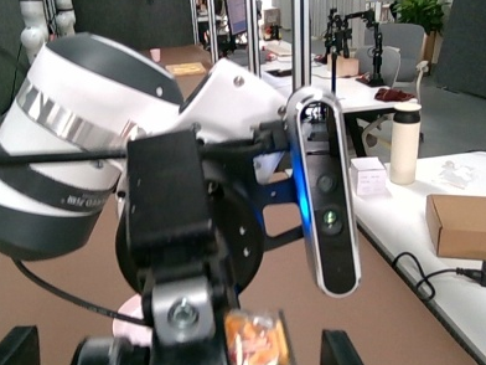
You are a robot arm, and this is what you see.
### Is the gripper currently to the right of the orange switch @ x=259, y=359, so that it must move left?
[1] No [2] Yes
1

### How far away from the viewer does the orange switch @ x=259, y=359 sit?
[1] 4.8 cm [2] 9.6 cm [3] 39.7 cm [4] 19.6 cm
4

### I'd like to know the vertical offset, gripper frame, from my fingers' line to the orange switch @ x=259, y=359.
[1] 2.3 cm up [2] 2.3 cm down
2

